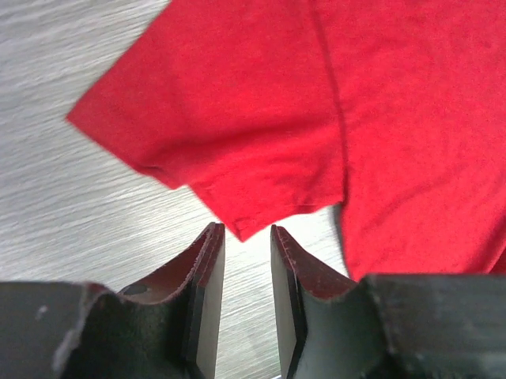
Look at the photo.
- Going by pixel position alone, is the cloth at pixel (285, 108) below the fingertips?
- No.
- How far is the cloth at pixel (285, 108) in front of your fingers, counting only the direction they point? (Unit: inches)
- 4.3 inches along the approach axis.
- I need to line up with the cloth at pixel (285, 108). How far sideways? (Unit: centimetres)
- Close to 2.8 centimetres right.
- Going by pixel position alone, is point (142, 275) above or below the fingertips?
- In the camera image, point (142, 275) is below the fingertips.
